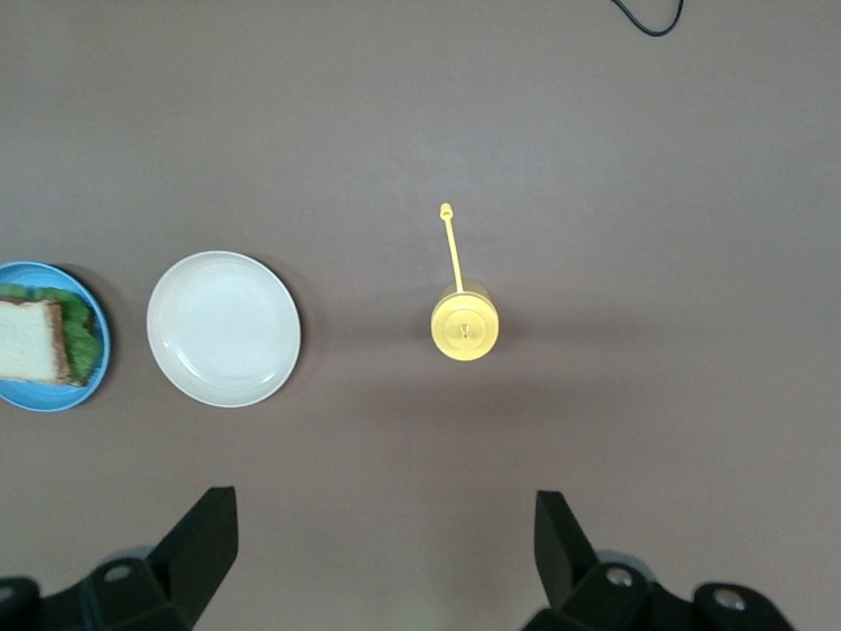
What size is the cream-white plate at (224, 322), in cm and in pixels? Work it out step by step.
Actual size: about 19.8 cm
Opposite edges: (224, 251), (224, 406)
Size in pixels = 406 - 251 = 155 px
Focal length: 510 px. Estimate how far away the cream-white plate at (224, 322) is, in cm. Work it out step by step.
Depth = focal length * actual size / size in pixels = 510 * 19.8 / 155 = 65.1 cm
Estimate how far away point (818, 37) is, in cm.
54.9
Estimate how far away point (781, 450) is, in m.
0.623
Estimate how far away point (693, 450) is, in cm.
63.2
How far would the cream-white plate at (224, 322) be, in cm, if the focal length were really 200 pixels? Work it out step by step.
Depth = focal length * actual size / size in pixels = 200 * 19.8 / 155 = 25.5 cm
